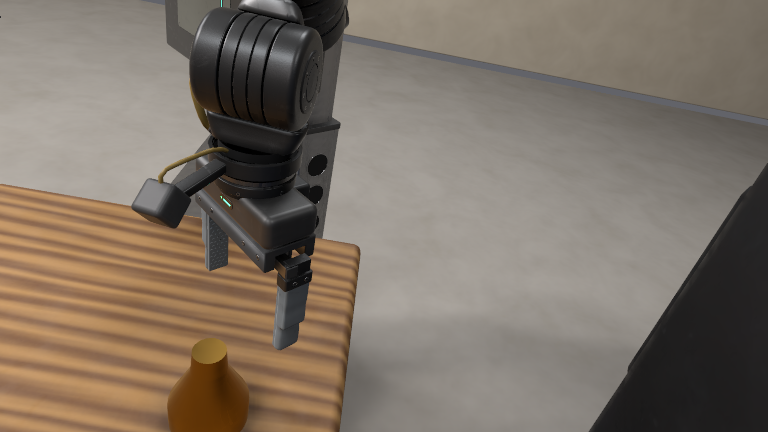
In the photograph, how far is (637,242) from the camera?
114.37 inches

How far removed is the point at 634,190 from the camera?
138.23 inches

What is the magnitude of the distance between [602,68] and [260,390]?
5.946 meters

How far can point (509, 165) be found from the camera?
11.383 feet

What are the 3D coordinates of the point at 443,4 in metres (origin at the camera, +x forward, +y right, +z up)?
(5.357, 0.627, 2.230)

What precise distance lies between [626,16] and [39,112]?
211.36 inches

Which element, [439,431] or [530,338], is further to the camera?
[530,338]

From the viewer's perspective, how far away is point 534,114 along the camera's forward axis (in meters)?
4.490

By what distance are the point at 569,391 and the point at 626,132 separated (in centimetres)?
336.7

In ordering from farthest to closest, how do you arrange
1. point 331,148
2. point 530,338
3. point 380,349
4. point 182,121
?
1. point 182,121
2. point 530,338
3. point 380,349
4. point 331,148

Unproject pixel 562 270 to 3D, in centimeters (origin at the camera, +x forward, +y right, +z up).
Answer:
(252.5, 88.7, -27.1)

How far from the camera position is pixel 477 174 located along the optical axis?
3.258 metres

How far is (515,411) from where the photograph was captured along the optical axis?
1.750 metres

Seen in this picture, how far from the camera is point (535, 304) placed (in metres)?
2.260

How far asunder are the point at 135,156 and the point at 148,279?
2.164 metres

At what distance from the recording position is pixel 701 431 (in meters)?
0.491

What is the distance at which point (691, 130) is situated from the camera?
498.5 cm

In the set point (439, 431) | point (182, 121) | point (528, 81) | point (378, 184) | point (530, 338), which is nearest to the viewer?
point (439, 431)

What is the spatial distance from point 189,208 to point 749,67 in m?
6.118

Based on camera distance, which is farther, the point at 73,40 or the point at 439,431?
the point at 73,40

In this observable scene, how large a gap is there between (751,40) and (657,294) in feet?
14.875

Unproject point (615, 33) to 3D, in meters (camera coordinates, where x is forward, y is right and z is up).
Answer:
(5.457, 2.487, 1.960)

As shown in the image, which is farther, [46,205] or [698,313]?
[46,205]
